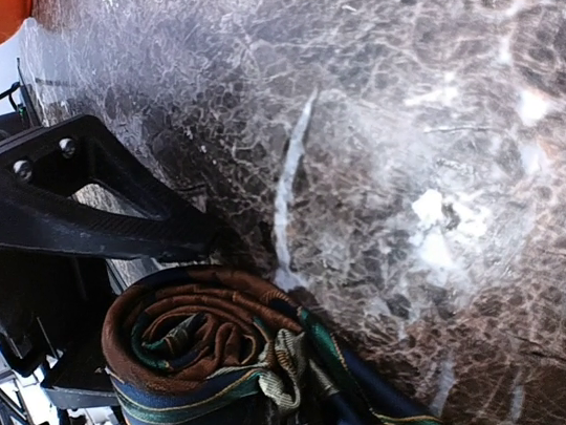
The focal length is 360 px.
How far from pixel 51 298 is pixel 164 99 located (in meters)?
0.10

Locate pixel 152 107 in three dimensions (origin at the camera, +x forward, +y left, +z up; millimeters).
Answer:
(121, 48, 38)

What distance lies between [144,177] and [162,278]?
0.03 m

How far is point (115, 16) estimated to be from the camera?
127 millimetres

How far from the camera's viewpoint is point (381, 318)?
0.07 meters

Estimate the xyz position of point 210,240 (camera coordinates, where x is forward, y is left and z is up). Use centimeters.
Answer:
(10.1, 2.1, -0.8)

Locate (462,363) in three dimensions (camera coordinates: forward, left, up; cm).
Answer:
(6.1, -3.6, -3.0)

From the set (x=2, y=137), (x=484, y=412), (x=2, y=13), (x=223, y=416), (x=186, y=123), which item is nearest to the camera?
(x=484, y=412)

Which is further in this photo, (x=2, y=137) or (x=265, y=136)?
(x=2, y=137)

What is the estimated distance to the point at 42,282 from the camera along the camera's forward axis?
121mm

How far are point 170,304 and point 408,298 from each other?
6.3 cm

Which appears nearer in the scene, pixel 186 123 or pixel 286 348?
pixel 286 348

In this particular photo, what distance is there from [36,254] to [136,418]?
0.08m

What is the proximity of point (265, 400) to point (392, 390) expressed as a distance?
0.03 m

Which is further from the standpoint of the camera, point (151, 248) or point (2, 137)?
point (2, 137)

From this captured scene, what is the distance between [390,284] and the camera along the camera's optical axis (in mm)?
69

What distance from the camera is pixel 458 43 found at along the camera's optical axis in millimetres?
46

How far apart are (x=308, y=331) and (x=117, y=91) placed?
12.9 centimetres

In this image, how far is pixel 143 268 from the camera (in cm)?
18.0

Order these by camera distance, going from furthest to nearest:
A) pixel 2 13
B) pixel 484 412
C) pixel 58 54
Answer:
pixel 2 13 → pixel 58 54 → pixel 484 412

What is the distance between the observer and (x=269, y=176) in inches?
3.38

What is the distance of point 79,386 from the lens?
11.8cm

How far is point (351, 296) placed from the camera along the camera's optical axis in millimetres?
78
